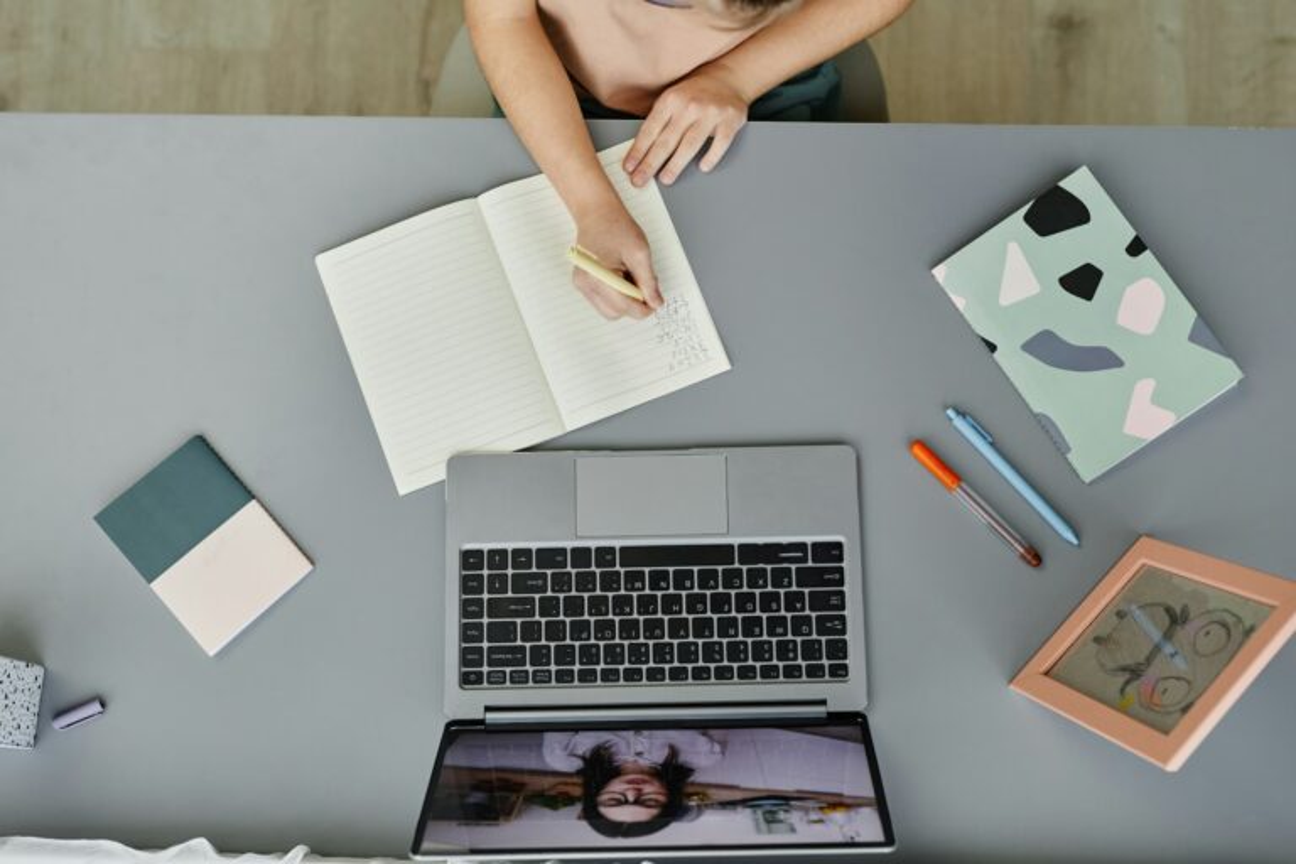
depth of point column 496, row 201 122.5 cm from the camera.
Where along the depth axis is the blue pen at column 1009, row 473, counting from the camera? 118.8 cm, roughly.
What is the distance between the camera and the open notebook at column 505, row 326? The depth is 120.8 cm.
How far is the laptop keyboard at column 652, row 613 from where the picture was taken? About 116.5 cm from the camera.
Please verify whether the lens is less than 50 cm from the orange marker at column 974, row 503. no
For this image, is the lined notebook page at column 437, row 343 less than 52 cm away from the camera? no
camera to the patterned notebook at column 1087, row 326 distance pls Roughly 119.7 cm from the viewpoint.
